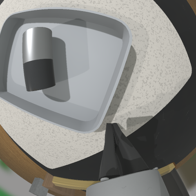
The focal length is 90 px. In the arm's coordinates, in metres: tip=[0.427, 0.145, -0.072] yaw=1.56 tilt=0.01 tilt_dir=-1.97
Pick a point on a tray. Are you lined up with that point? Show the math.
Tray: pixel (74, 65)
Spot straight below the gripper: (109, 125)
Gap right in the picture ≈ -0.045 m
Gap up in the picture ≈ 0.079 m
Picture right, in the arm's axes = (cos(yaw), sin(yaw)) = (cos(1.56), sin(1.56)) = (0.011, 1.000)
Picture up, in the arm's axes = (-sin(yaw), cos(yaw)) = (-1.000, 0.011)
Move = gap right × picture right + gap up × picture up = -0.045 × (0.011, 1.000) + 0.079 × (-1.000, 0.011) = (-0.079, -0.044) m
Target = tip + move = (0.427, 0.145) + (-0.079, -0.044) = (0.348, 0.101) m
Distance to move = √((-0.079)² + (-0.044)²) = 0.090 m
Lined up (within 0.02 m)? 0.090 ≥ 0.02, so no
